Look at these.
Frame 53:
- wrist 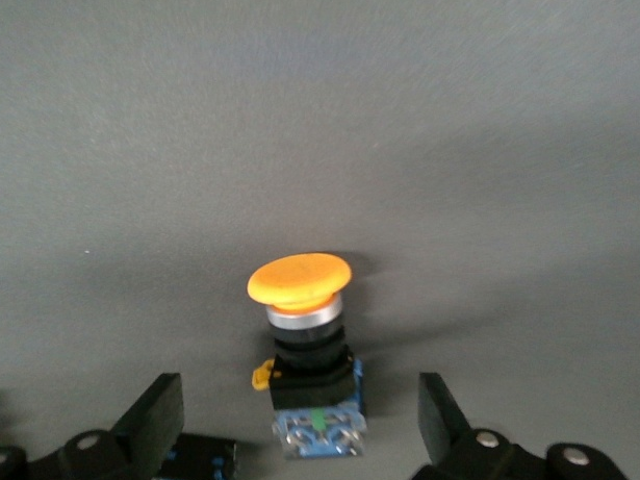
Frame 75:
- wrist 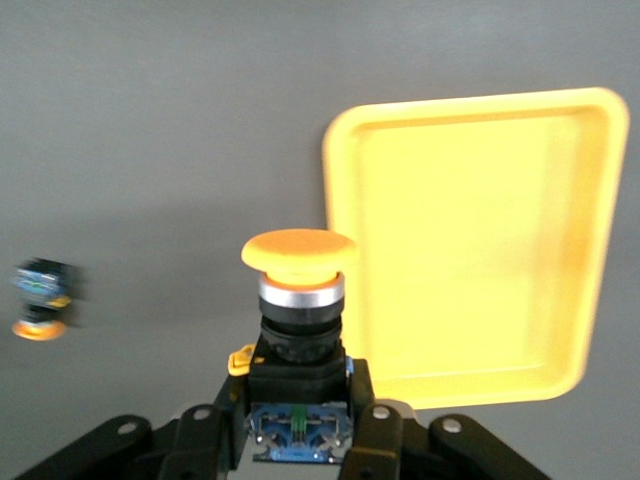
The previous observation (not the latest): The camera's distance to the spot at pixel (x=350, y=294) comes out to 6.9 inches.
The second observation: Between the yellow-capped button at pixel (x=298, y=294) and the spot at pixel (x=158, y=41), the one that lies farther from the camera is the spot at pixel (x=158, y=41).
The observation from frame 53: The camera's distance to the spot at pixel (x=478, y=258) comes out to 6.6 inches.
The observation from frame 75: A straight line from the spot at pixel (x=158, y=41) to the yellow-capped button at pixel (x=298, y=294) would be 12.9 inches long.
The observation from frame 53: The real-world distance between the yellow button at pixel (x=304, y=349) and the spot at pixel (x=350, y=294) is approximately 1.3 inches.
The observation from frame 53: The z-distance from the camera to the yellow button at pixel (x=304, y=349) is 6.1 inches.
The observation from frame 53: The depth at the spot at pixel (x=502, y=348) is 6.9 inches.
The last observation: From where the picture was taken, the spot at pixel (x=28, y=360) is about 18.4 inches away.
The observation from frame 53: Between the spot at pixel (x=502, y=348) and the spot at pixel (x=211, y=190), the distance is 5.7 inches.
